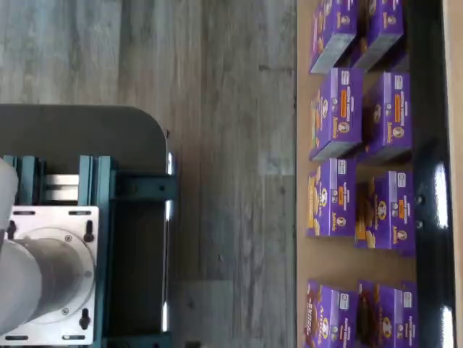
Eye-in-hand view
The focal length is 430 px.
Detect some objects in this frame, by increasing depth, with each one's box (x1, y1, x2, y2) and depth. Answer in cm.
purple snack box: [402, 281, 419, 348]; 73.2 cm
purple snack box: [305, 285, 358, 348]; 74.0 cm
purple snack box: [307, 159, 356, 236]; 76.9 cm
purple snack box: [356, 171, 415, 256]; 77.0 cm
purple snack box: [357, 72, 412, 164]; 78.0 cm
purple snack box: [310, 68, 362, 160]; 79.0 cm
purple snack box: [351, 0, 404, 71]; 81.0 cm
purple snack box: [310, 0, 358, 74]; 82.1 cm

